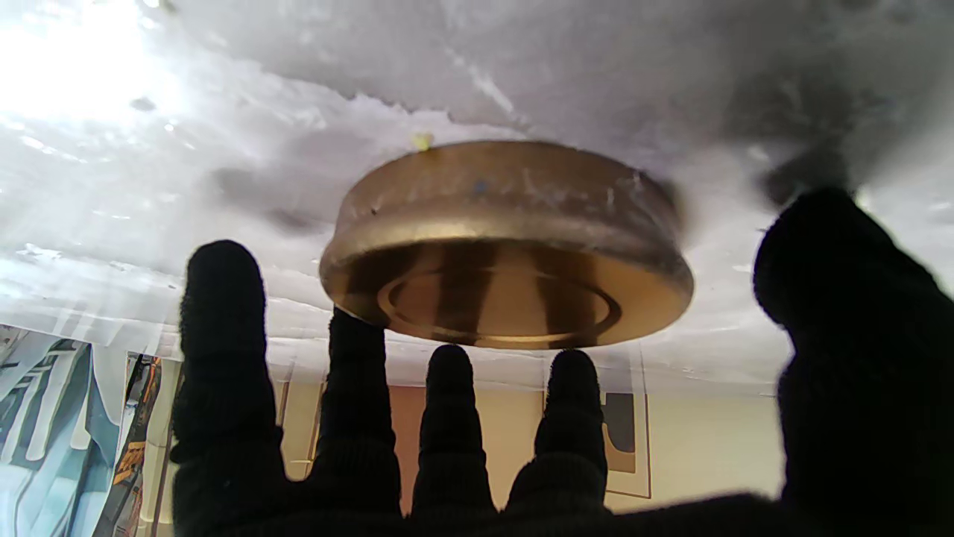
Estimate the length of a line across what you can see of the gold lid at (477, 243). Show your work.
Actual size ≈ 6.9 cm
Edge pixels: (329, 241), (679, 248)
Apparent size = sqrt((679 - 329)^2 + (248 - 241)^2) = 350 px
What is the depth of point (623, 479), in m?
0.38
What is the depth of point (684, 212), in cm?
9.0
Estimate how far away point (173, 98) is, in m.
0.07
